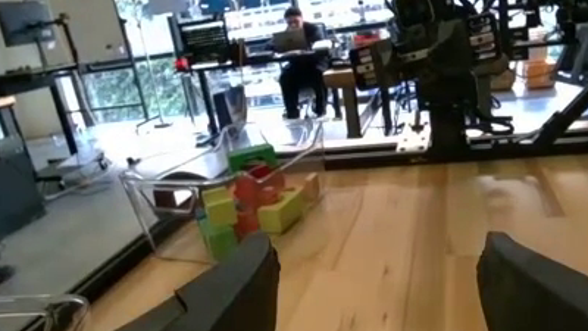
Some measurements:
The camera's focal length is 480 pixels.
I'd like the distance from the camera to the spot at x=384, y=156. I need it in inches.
Approximately 30 inches.
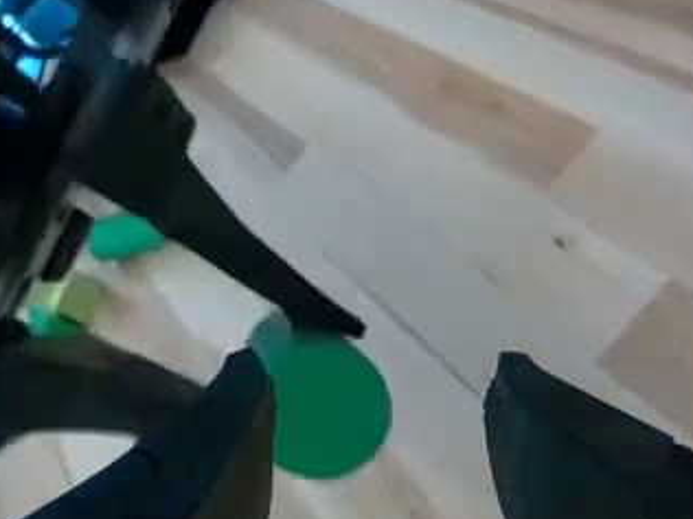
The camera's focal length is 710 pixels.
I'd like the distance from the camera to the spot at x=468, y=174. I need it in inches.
Approximately 15 inches.
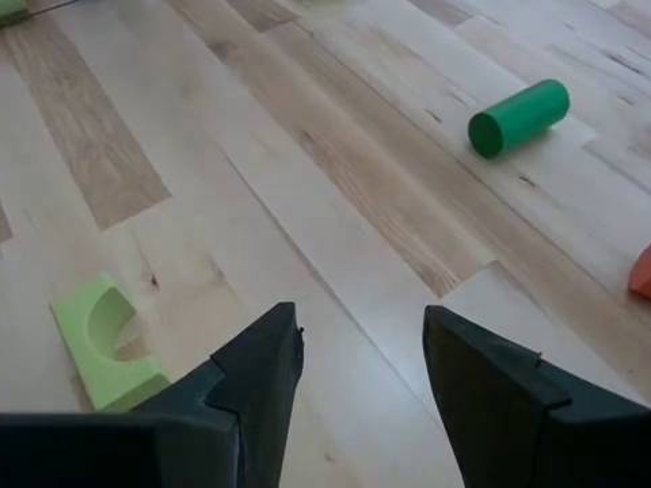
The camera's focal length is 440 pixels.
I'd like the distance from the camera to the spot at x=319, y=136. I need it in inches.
Approximately 12 inches.
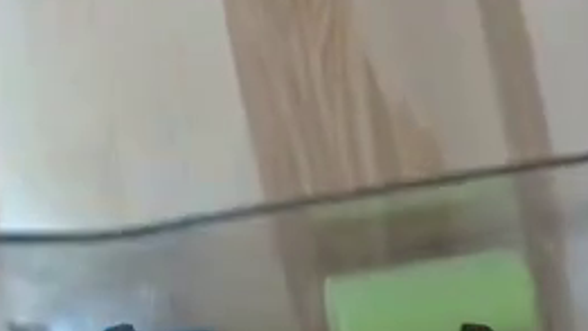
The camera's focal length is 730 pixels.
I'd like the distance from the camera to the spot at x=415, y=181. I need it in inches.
Approximately 10 inches.
